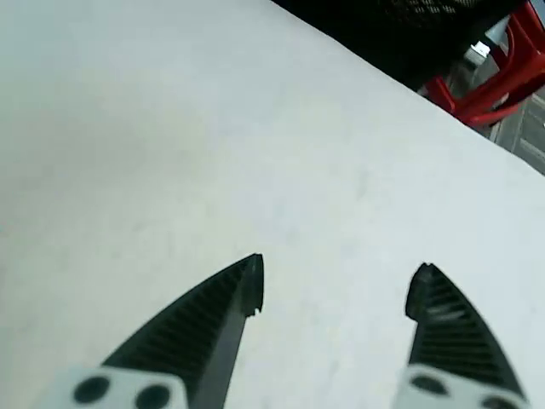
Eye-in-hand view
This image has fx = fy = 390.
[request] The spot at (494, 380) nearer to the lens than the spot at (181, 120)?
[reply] Yes.
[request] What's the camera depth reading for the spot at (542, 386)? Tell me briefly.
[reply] Roughly 32.4 cm.
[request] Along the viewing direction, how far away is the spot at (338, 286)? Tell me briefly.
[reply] 30.0 cm.
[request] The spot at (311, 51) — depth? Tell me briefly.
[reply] 34.7 cm or so.
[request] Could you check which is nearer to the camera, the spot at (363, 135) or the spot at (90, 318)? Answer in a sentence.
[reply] The spot at (90, 318) is closest.
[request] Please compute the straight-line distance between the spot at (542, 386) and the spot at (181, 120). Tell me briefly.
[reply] Straight line: 37.3 cm.
